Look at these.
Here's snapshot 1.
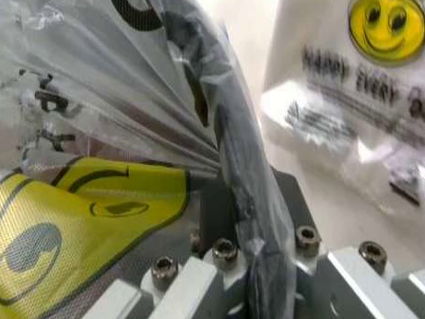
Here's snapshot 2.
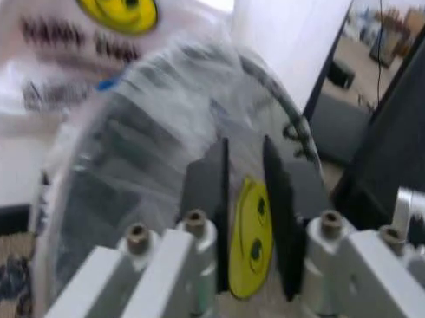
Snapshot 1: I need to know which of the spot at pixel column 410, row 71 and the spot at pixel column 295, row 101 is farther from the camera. I'd go with the spot at pixel column 295, row 101.
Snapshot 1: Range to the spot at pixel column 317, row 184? Around 498 mm.
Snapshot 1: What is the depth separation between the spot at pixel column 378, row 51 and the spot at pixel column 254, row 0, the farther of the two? 170 mm.
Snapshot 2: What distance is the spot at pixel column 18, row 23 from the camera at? Looks like 355 mm.
